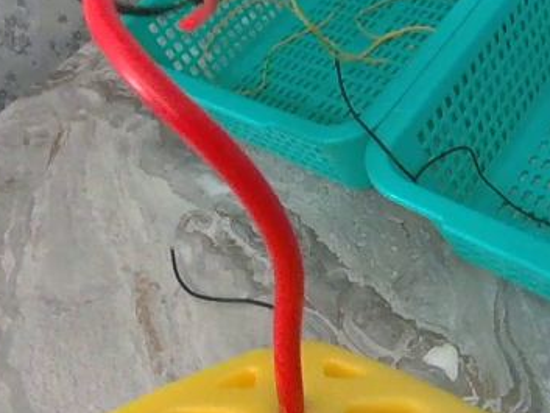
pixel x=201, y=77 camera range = 0.550 meters.
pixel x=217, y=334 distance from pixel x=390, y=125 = 0.182 meters.
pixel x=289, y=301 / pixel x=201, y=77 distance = 0.507 meters.
